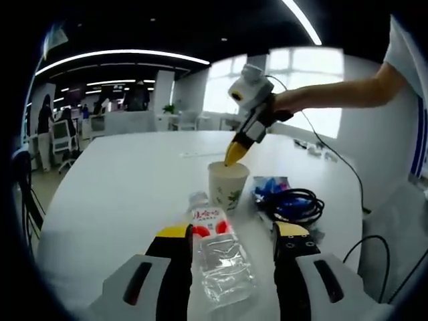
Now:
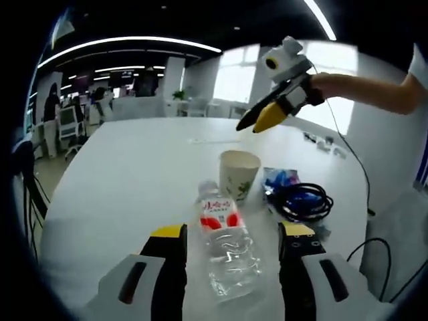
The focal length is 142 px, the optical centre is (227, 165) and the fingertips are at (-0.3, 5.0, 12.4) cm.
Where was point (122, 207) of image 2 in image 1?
[116, 219]
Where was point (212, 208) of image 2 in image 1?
[201, 217]
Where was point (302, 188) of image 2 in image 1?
[292, 194]
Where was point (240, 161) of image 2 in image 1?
[229, 171]
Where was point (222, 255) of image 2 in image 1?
[213, 261]
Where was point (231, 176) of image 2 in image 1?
[221, 186]
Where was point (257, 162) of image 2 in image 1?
[246, 171]
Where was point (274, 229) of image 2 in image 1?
[266, 236]
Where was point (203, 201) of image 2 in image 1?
[193, 211]
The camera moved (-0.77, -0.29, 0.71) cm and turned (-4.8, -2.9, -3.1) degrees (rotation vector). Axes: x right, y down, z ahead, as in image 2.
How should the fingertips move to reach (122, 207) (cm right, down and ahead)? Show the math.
Same point in image 1: (116, 219)
Lens distortion: too large to triangulate
Depth: about 17.8 cm
Right of the camera: about -17.3 cm
Down from the camera: about 7.0 cm
From the fingertips = (right, down, depth) - fingertips = (-17.3, 7.0, 17.8) - (-0.3, 5.0, 12.4) = (-17.0, 2.0, 5.4) cm
Is that point where the fingertips would close? no
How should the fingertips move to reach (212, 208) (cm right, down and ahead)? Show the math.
Same point in image 1: (201, 217)
Lens distortion: small
Corrected for the turn = (201, 217) rotated by (4.8, 2.9, 3.1) degrees = (207, 202)
Parallax in y = 202 - 208 = -6 px, too small to triangulate
Depth: about 15.4 cm
Right of the camera: about -1.7 cm
Down from the camera: about 4.8 cm
From the fingertips = (right, down, depth) - fingertips = (-1.7, 4.8, 15.4) - (-0.3, 5.0, 12.4) = (-1.4, -0.2, 3.0) cm
Is that point where the fingertips would close? no
